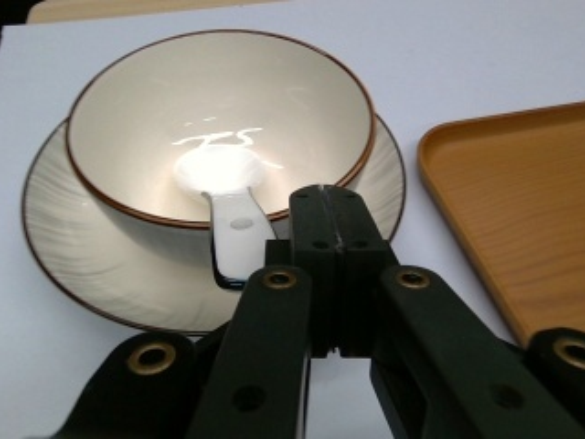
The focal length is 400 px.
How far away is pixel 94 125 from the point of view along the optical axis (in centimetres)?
15.7

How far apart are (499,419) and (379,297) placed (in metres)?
0.032

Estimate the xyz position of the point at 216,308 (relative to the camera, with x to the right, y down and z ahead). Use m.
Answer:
(-0.031, 0.036, 0.163)

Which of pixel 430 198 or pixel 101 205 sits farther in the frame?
pixel 430 198

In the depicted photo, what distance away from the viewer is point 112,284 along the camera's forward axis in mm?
170

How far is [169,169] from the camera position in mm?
183

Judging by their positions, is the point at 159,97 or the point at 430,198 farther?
the point at 430,198

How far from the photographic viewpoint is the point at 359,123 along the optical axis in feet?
0.523

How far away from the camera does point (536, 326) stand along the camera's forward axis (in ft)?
0.569

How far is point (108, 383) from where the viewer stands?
0.054 metres

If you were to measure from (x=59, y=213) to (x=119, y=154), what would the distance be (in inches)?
1.81

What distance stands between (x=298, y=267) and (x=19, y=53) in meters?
0.338

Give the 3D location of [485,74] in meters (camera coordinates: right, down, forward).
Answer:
(0.147, -0.111, 0.300)

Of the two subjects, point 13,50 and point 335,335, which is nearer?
point 335,335

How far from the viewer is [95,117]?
0.159 meters

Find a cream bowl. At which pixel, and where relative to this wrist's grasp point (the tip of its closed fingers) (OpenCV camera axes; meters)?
(220, 123), offset (-0.046, -0.049, 0.084)

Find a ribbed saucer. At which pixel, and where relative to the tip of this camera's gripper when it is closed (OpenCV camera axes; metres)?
[92, 256], offset (-0.101, 0.015, 0.068)

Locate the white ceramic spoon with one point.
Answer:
[223, 196]

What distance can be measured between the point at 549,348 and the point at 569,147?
240 mm

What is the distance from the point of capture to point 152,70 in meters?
0.178
